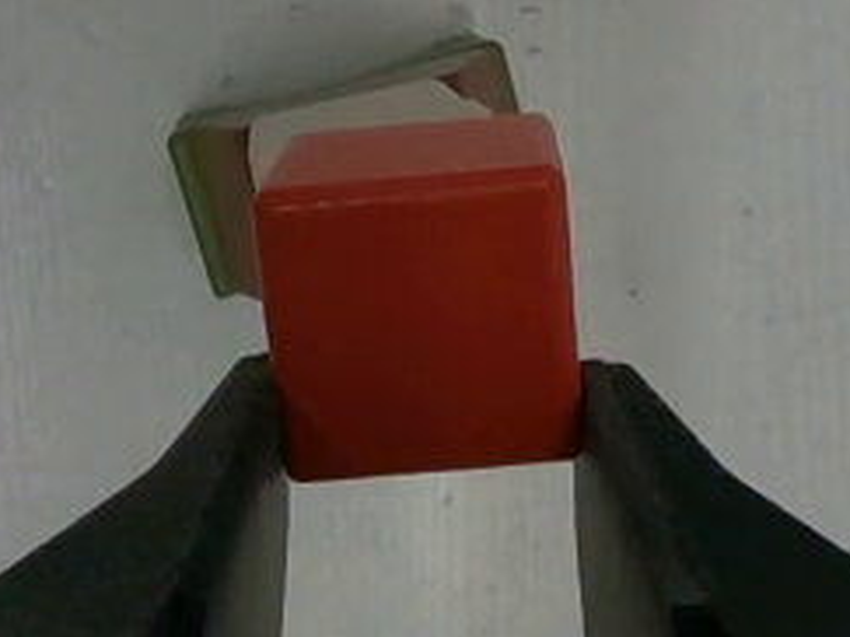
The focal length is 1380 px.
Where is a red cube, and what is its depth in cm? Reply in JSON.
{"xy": [418, 253], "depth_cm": 13.4}
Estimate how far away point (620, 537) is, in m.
0.092
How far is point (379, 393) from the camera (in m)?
0.137
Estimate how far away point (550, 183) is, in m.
0.134
